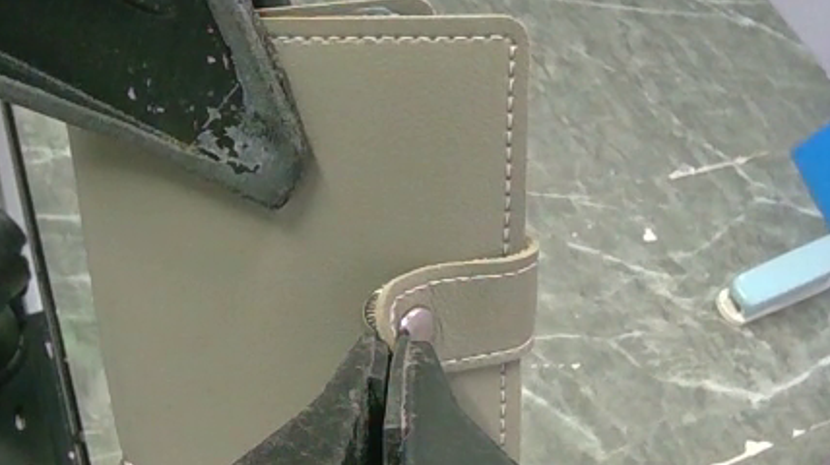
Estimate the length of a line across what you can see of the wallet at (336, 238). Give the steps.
True size ~ 7.9 cm
Opposite edges: (90, 266), (524, 218)
Apparent size = sqrt((524 - 90)**2 + (266 - 218)**2) = 437 px
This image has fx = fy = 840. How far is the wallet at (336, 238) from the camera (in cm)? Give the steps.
Distance = focal length * true size / apparent size = 840 * 7.9 / 437 = 15.2 cm
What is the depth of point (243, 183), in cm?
14.0
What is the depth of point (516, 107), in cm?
14.0
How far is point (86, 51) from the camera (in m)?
0.139
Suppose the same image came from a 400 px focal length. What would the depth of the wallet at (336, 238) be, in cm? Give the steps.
Distance = focal length * true size / apparent size = 400 * 7.9 / 437 = 7.2 cm
